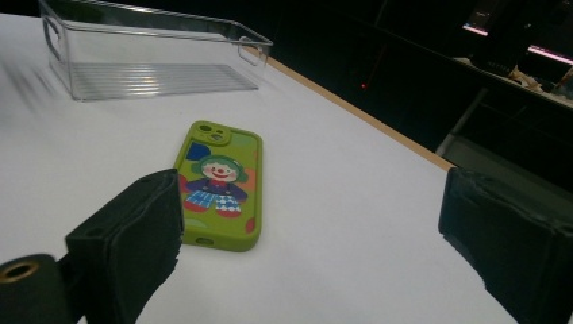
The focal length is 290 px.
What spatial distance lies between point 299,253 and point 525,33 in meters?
1.244

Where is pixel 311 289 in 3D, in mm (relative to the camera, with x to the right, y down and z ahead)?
(17, 88, 200)

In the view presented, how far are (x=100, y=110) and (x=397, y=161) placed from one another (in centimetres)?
36.4

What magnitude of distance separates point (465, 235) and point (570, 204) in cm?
180.8

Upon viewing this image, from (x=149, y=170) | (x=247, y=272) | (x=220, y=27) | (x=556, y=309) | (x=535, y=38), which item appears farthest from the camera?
(x=535, y=38)

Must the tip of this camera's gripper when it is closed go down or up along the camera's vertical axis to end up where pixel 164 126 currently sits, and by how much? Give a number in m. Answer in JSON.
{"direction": "up", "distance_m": 0.044}

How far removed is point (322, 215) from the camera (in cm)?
26.6

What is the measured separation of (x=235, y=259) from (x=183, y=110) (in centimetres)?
21.0

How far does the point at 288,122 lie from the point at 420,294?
0.844ft

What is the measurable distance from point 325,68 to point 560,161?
50.23 inches

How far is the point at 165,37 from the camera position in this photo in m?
0.313

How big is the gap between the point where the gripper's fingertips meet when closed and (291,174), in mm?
191

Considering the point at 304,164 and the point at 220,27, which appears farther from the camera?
the point at 220,27

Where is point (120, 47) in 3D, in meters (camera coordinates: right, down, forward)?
(-0.165, -0.114, 0.292)

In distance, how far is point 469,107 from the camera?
1476 millimetres

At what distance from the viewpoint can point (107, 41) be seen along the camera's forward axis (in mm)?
279

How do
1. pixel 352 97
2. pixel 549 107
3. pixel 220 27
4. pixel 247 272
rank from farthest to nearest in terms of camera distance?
1. pixel 352 97
2. pixel 549 107
3. pixel 220 27
4. pixel 247 272

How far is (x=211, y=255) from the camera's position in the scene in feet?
0.651

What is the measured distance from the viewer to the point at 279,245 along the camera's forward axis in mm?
223

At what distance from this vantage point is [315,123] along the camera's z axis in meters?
0.426

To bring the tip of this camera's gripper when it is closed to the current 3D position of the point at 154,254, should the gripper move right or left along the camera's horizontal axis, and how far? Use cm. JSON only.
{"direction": "left", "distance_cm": 4.1}

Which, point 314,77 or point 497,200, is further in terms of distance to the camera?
point 314,77

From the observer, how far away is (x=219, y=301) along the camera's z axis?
175 mm

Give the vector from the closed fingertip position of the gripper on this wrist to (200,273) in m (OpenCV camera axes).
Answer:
(-0.063, 0.064, 0.073)

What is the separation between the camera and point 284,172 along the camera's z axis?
30.3 cm

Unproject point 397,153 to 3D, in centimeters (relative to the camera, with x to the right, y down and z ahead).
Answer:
(16.4, -1.2, 42.9)

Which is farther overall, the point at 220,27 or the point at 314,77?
the point at 314,77
